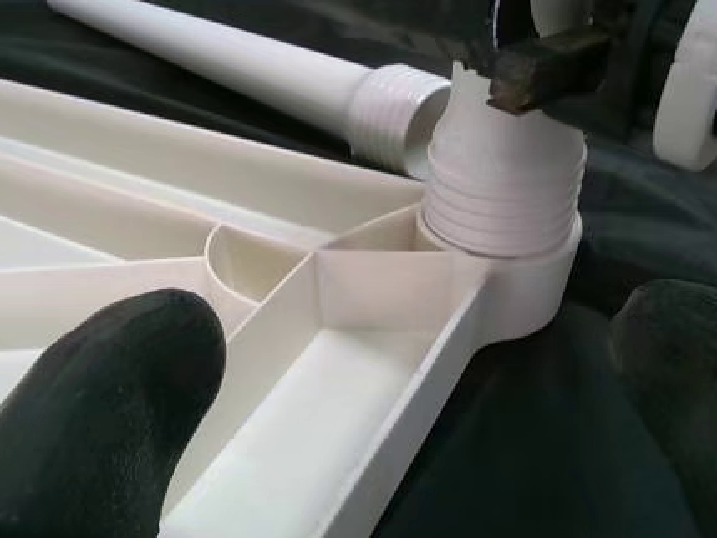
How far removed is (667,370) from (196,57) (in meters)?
0.34

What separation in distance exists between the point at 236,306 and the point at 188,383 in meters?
0.11

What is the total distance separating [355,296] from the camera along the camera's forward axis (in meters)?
0.21

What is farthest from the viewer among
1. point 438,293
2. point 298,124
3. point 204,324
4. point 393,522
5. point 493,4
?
point 298,124

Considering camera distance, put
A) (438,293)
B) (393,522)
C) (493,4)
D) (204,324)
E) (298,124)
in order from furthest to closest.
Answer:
1. (298,124)
2. (438,293)
3. (393,522)
4. (493,4)
5. (204,324)

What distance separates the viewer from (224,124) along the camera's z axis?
0.33 metres

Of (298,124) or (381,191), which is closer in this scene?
(381,191)

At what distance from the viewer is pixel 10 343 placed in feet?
0.67

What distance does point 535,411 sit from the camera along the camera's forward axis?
19.8 centimetres

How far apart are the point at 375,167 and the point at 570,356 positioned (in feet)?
0.41

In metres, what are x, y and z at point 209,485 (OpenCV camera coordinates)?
(-0.037, 0.053, 0.167)

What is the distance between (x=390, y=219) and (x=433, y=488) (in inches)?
3.37

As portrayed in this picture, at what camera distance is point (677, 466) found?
0.09m

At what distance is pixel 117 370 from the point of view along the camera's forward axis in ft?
0.24

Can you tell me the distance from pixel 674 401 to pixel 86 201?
0.22 m

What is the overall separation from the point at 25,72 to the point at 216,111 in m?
0.12

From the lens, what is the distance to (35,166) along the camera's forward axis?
257 millimetres

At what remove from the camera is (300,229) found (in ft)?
0.82

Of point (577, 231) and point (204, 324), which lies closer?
point (204, 324)

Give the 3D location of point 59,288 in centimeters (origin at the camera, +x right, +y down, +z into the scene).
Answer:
(-8.7, 0.6, 19.7)

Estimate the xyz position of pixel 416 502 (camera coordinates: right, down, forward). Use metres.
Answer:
(0.015, 0.060, 0.175)

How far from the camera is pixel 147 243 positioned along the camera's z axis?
0.24 meters
